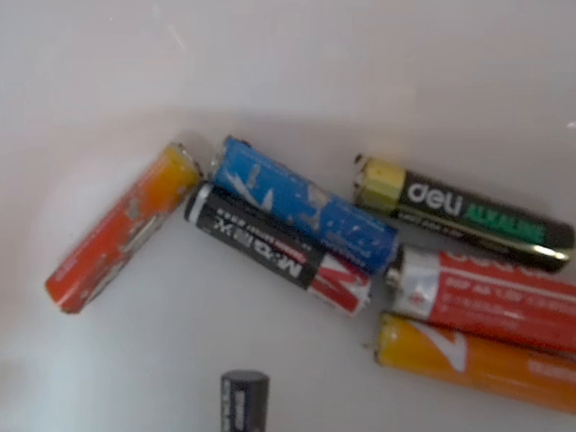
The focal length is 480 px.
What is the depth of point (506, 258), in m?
0.100
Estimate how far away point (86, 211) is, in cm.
11.4
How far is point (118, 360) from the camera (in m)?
0.114
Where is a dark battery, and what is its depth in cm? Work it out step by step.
Position in the image: (220, 213)
Opposite edges: (191, 197), (368, 299)
Size in the image = sqrt((368 - 191)^2 + (299 - 197)^2) = 204 px
Actual size ≈ 4.2 cm
Depth = focal length * actual size / size in the image = 480 * 4.2 / 204 = 9.9 cm
